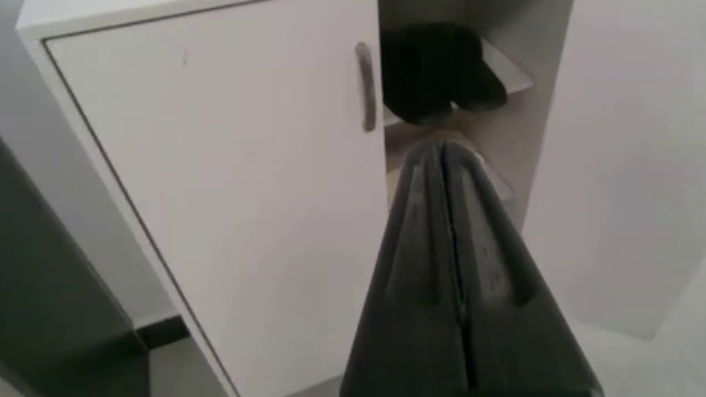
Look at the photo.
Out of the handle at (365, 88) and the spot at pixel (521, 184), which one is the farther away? the spot at pixel (521, 184)
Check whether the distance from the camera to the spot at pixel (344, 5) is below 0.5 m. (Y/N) Y
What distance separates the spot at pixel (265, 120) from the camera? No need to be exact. ~36 cm
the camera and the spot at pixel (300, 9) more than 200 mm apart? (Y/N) Y
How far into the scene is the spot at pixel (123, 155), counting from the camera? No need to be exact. ~33 cm
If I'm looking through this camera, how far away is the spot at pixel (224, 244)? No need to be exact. ~42 cm
